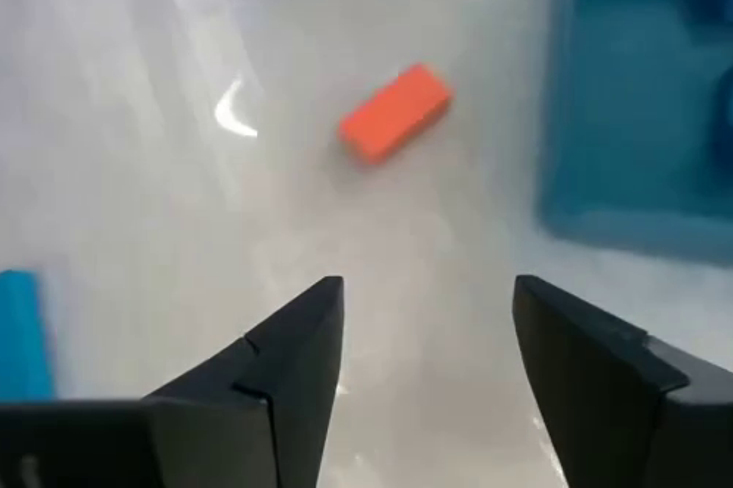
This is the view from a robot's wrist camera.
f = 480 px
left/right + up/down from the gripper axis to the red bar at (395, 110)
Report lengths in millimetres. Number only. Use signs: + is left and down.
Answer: (11, -21)
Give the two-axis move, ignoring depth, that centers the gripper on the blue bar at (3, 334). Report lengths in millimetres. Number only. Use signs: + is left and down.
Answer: (192, 71)
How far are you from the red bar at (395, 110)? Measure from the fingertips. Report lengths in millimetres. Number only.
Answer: 167
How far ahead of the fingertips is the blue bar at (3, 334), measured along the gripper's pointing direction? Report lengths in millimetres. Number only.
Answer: 91
